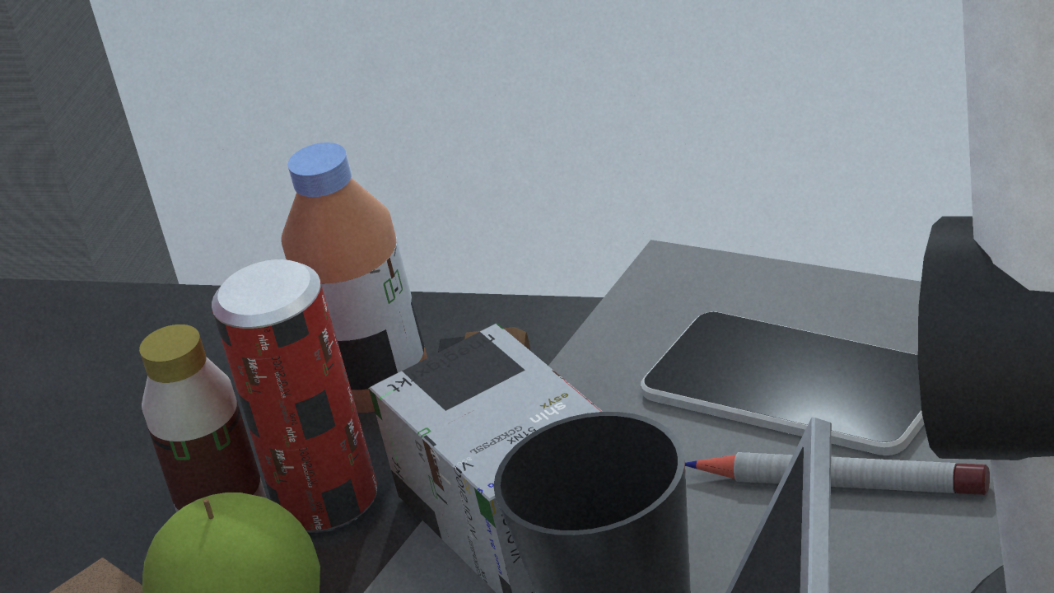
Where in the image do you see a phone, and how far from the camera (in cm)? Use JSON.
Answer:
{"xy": [791, 381], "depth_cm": 139.4}

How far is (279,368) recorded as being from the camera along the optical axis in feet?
4.33

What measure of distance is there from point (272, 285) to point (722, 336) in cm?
24.9

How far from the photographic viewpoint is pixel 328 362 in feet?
4.38

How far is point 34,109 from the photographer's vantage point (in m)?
2.45

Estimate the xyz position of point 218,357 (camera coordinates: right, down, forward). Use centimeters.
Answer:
(-16.8, 3.3, 152.6)

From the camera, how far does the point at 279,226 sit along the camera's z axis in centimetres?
327.8

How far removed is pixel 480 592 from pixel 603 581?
137 millimetres

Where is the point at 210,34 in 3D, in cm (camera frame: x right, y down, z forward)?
(-42.0, -34.8, 370.6)

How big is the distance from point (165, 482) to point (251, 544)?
18.2cm

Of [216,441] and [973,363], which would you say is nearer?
[973,363]

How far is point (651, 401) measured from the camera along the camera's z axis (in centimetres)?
141.7

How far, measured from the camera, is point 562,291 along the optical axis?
3.06m

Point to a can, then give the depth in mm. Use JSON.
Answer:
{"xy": [296, 393], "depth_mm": 1329}

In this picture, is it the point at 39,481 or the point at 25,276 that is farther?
the point at 25,276

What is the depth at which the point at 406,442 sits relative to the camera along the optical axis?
1337 mm

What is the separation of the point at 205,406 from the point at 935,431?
0.42 m

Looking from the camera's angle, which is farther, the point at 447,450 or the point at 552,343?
the point at 552,343

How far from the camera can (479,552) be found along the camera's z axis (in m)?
1.31
